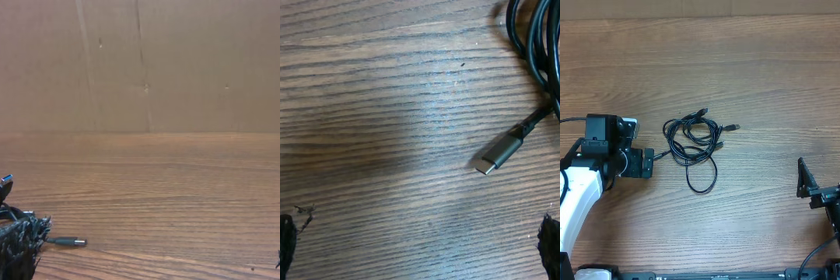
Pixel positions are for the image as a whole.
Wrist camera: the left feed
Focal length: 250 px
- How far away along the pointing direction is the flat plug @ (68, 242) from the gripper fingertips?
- 171 millimeters
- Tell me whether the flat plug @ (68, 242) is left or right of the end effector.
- left
